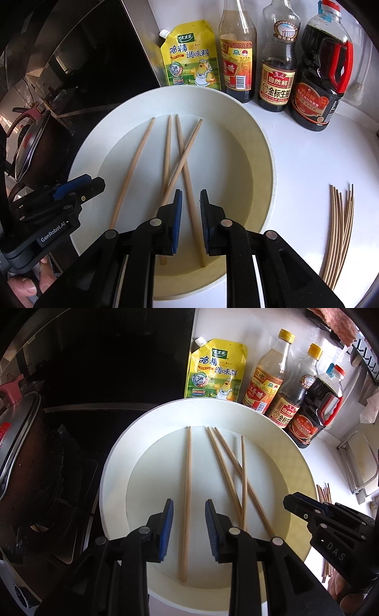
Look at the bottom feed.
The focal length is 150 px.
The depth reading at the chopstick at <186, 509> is 17.9 cm.
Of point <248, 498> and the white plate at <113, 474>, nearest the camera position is the white plate at <113, 474>.
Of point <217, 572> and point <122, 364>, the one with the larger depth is point <122, 364>.
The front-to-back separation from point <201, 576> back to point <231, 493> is 6.0 cm.
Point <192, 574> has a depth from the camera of 13.9 cm.
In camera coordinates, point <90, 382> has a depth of 23.9 cm.
